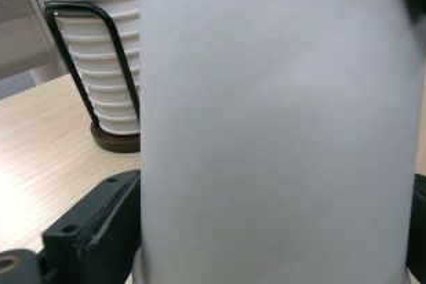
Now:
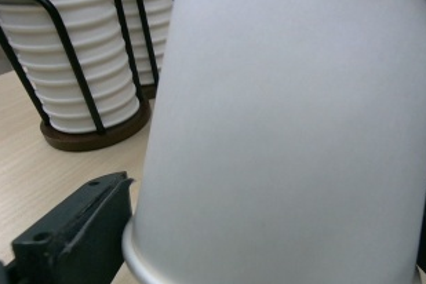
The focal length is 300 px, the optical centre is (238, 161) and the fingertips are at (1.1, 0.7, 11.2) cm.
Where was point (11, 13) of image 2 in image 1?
[73, 25]
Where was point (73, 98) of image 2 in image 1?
[122, 102]
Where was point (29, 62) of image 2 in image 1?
[85, 69]
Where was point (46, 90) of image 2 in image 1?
[98, 94]
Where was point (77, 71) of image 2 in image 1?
[128, 77]
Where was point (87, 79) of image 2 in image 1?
[136, 84]
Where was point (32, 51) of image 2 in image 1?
[88, 59]
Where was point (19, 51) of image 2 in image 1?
[77, 59]
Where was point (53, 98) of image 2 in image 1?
[104, 102]
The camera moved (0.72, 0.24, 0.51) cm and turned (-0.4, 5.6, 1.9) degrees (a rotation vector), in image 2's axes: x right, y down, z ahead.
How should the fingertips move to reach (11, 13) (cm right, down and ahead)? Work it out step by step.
In image 1: (73, 25)
Lens distortion: small
Without the rotation = (73, 25) rotated by (0.4, -5.6, -1.9) degrees = (27, 20)
Parallax in x = 27 - 11 = 16 px
Pixels from centre = 27 - 238 = -211 px
Depth = (focal length × move right - pixels from centre × move ahead) / parallax = (300 × 0.72 - (-211) × 0.51) / 16 = (216 - (-107.61)) / 16 = 323.61 / 16 = 20.2 cm
Right of the camera ≈ -15.4 cm
Down from the camera ≈ -10.2 cm
Offset = (right, down, depth) - fingertips = (-15.4, -10.2, 20.2) - (1.1, 0.7, 11.2) = (-16.5, -10.9, 9.0) cm
Between the fingers? no
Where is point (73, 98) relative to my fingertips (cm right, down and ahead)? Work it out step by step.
In image 1: (122, 102)
Lens distortion: small
Without the rotation = (122, 102) rotated by (0.4, -5.6, -1.9) degrees = (85, 102)
Parallax in x = 85 - 73 = 12 px
Pixels from centre = 85 - 238 = -153 px
Depth = (focal length × move right - pixels from centre × move ahead) / parallax = (300 × 0.72 - (-153) × 0.51) / 12 = (216 - (-78.03)) / 12 = 294.03 / 12 = 24.5 cm
Right of the camera = (x - centre x) × depth / focal length = (73 - 238) × 24.5 / 300 = -13.5 cm
Down from the camera = (y - centre y) × depth / focal length = (98 - 161) × 24.5 / 300 = -5.1 cm
Offset = (right, down, depth) - fingertips = (-13.5, -5.1, 24.5) - (1.1, 0.7, 11.2) = (-14.6, -5.8, 13.3) cm
Between the fingers? no
